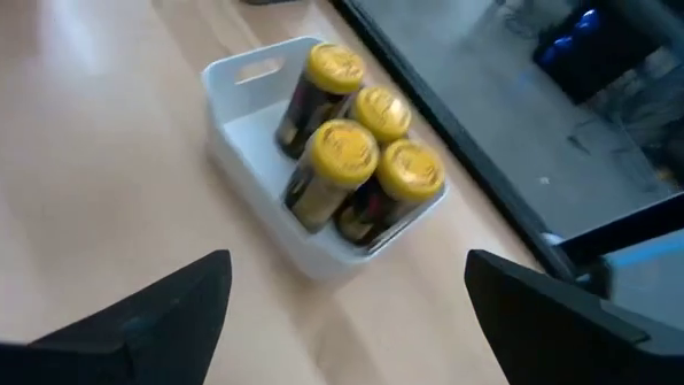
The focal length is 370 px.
Operator: In pixel coordinates with the origin at the top-left and y increasing downward, which has the smaller y value: the lid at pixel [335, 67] or the yellow-lidded spice jar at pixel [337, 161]?
Robot: the lid
Operator: Suppose the image is a map with north at the bottom. Is the lid north of the yellow-lidded spice jar?
Robot: no
